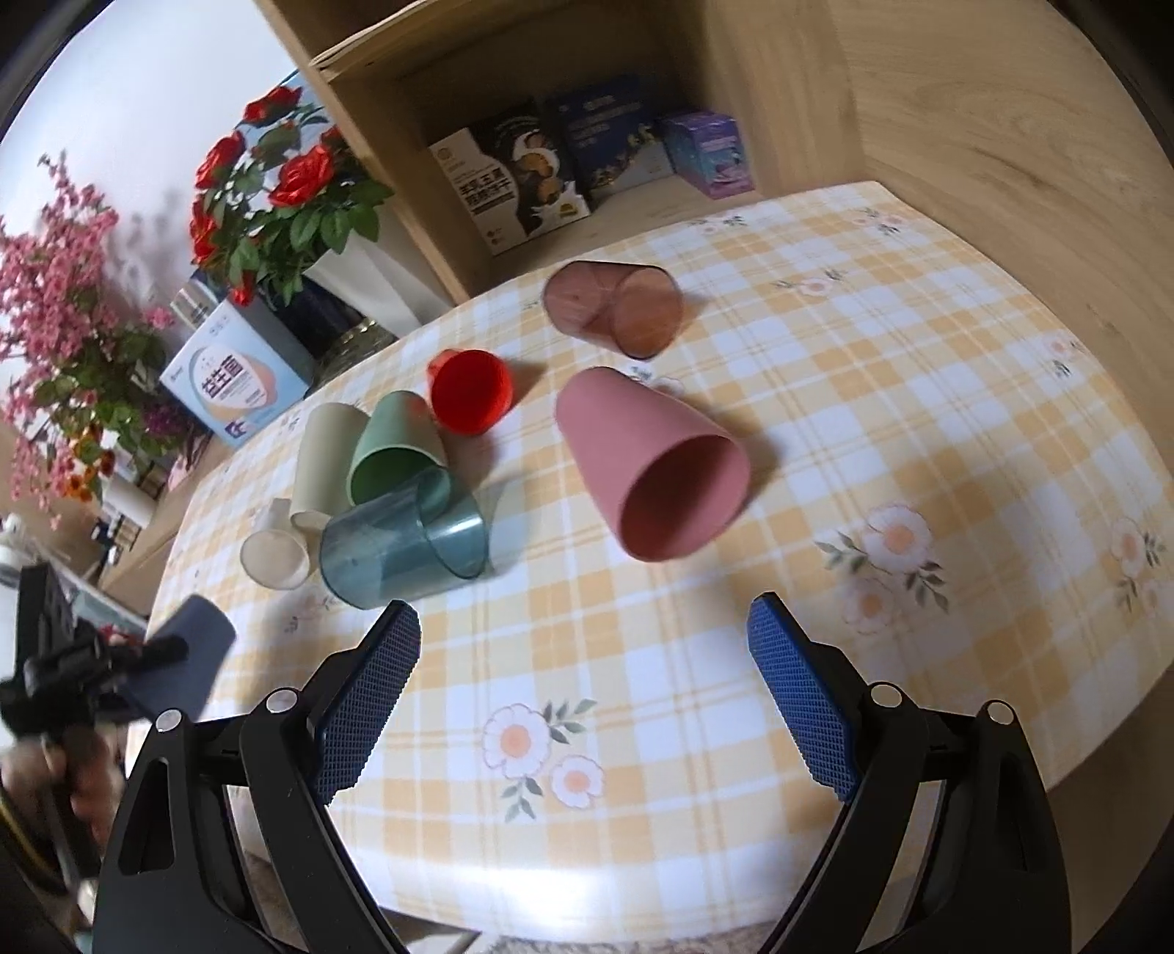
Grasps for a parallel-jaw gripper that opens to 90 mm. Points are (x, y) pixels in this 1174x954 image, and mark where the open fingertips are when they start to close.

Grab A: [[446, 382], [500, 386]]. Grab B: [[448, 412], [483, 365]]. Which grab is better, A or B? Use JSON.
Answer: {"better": "A", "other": "slips"}

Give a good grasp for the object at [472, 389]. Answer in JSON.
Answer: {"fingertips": [[429, 420], [508, 359]]}

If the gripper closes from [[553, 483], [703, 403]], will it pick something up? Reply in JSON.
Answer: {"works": true}

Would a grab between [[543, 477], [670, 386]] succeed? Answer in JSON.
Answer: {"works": true}

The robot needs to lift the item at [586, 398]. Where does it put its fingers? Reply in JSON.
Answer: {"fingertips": [[560, 502], [688, 400]]}

